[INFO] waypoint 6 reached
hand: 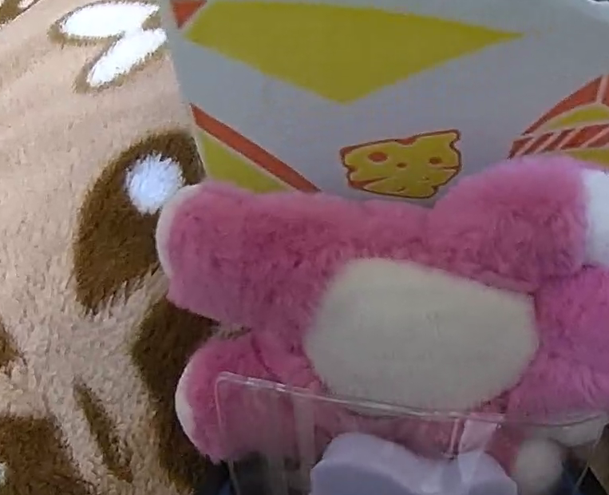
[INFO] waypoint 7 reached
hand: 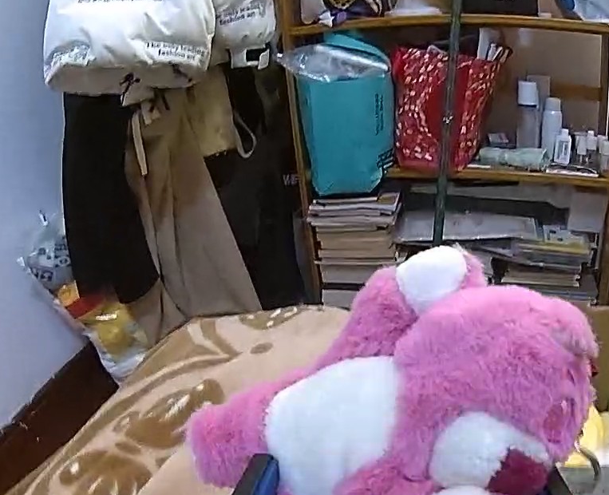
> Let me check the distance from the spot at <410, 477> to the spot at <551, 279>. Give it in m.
1.056
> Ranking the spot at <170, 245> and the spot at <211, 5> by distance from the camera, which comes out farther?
spot at <170, 245>
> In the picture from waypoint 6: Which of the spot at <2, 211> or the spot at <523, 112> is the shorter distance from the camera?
spot at <523, 112>
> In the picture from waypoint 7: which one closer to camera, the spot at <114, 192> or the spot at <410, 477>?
spot at <410, 477>
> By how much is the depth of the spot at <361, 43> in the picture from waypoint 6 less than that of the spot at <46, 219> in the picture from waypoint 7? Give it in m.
0.999
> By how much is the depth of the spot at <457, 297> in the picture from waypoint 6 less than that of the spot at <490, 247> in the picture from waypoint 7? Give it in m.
0.941
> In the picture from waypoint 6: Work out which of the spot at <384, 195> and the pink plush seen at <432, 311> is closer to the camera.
pink plush seen at <432, 311>
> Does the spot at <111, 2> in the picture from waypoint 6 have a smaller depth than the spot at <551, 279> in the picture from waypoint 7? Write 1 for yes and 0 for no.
1
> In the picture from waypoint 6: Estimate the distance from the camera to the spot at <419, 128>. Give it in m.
0.100
